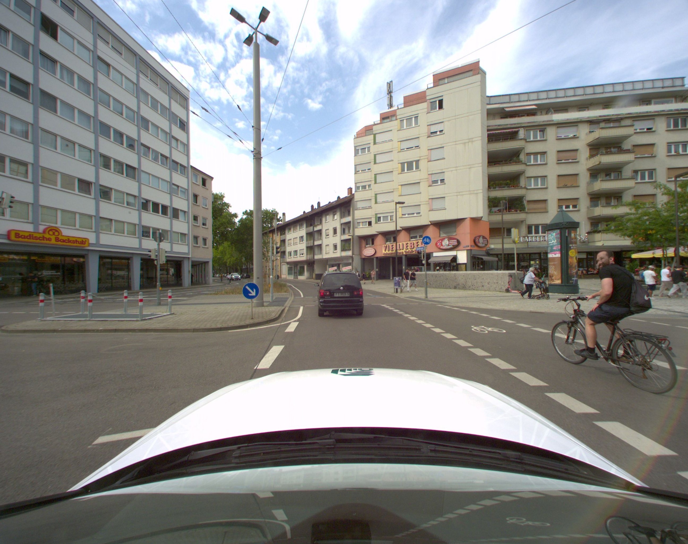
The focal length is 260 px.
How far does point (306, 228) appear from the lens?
53467mm

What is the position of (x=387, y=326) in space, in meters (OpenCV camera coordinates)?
(1.19, 1.70, 7.92)

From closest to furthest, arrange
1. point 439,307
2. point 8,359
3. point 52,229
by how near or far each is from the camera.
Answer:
point 8,359
point 439,307
point 52,229

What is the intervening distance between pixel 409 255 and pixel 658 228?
23.7m

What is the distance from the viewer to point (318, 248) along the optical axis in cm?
5133

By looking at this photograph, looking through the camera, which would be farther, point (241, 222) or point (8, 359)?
point (241, 222)

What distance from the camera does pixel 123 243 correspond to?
24541 mm

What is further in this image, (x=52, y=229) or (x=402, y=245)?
(x=402, y=245)

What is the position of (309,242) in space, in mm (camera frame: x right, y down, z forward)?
(-7891, -5487, 52107)

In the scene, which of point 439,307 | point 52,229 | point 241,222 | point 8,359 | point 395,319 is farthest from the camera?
point 241,222

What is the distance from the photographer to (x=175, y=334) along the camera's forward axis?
7.72 m

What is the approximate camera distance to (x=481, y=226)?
28.5 metres

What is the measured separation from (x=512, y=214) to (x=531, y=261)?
5877mm

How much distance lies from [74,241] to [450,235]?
113 ft

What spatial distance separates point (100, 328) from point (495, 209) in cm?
4032

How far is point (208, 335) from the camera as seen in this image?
738cm

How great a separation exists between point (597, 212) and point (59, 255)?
52.7 metres

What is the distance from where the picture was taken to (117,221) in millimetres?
24085

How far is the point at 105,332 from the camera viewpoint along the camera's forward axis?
7.94 m

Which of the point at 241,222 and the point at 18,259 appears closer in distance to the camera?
the point at 18,259

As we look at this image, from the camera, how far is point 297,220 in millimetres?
55044

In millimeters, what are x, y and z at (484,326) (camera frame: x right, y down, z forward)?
(3983, 1618, 7564)

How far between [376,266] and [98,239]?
101 ft
